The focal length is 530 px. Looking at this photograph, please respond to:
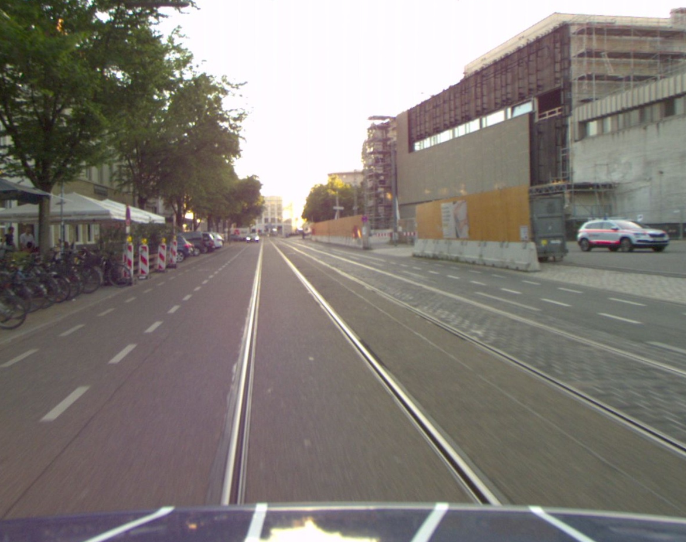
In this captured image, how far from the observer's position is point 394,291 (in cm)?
1438

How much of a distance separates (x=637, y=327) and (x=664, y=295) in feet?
15.0

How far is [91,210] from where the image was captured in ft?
53.3

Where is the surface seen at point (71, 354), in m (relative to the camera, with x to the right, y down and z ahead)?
(-4.01, 1.22, 7.36)

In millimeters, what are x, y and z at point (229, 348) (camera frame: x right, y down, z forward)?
(-1672, 1102, 7534)

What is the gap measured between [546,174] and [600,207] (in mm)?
7065

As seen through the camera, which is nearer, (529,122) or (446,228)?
(446,228)

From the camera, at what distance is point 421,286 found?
1555 cm

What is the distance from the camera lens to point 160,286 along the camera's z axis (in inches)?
646

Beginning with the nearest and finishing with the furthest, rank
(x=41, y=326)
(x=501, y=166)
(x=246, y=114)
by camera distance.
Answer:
(x=41, y=326)
(x=246, y=114)
(x=501, y=166)

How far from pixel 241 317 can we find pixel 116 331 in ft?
7.70

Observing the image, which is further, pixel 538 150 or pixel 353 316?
pixel 538 150

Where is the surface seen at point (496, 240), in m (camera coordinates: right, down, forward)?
(5.77, -1.25, 22.13)

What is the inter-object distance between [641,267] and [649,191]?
2700cm

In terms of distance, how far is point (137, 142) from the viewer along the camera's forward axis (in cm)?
2551

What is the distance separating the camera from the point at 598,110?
46.8 metres

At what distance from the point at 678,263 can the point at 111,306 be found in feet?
60.3

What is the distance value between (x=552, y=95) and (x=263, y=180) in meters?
35.4

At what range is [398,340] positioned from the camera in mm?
8266

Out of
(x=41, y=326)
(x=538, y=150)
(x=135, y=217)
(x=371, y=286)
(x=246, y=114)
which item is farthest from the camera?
(x=538, y=150)

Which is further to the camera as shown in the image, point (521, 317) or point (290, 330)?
point (521, 317)

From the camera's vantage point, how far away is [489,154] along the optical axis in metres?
61.3

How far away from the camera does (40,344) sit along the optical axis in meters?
8.04
